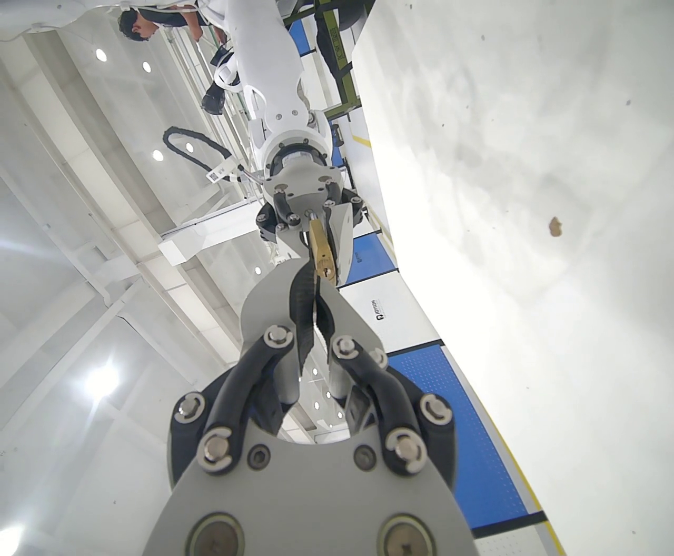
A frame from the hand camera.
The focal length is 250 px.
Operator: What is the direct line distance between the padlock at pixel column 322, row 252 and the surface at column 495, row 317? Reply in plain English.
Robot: Going straight from the padlock at pixel column 322, row 252 to the surface at column 495, row 317 covers 246mm.
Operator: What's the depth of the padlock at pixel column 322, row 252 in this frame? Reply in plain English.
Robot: The padlock at pixel column 322, row 252 appears at a camera distance of 157mm.
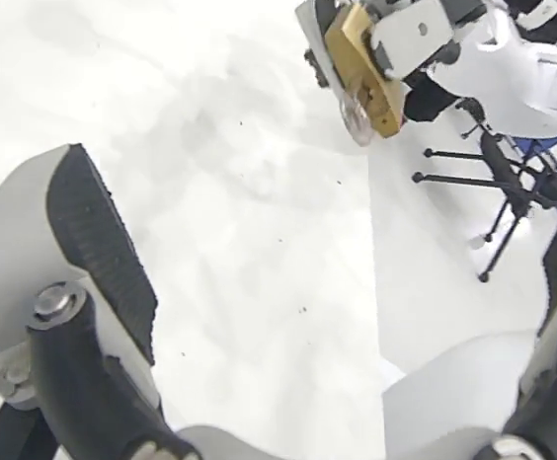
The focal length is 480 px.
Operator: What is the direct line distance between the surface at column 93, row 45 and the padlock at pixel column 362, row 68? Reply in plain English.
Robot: Going straight from the surface at column 93, row 45 to the padlock at pixel column 362, row 68 covers 218mm.
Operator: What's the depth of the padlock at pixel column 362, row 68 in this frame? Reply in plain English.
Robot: The padlock at pixel column 362, row 68 appears at a camera distance of 156mm.
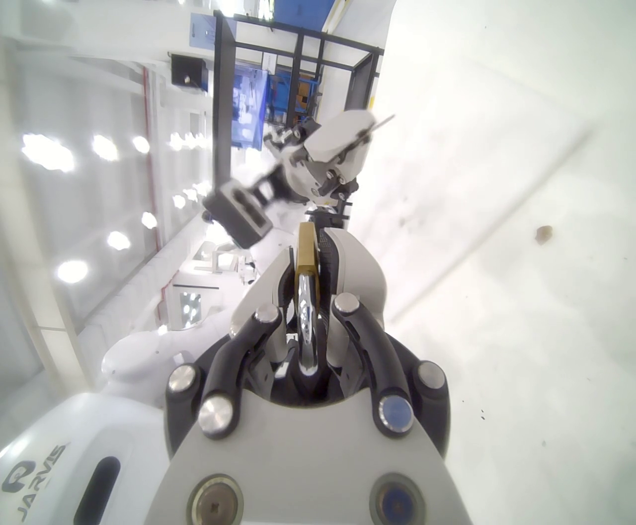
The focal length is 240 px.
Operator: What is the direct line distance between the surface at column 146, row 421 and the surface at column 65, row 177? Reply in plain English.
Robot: Going straight from the surface at column 146, row 421 to the surface at column 65, row 177 covers 4272mm.
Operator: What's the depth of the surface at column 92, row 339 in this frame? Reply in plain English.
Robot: The surface at column 92, row 339 appears at a camera distance of 3405mm.
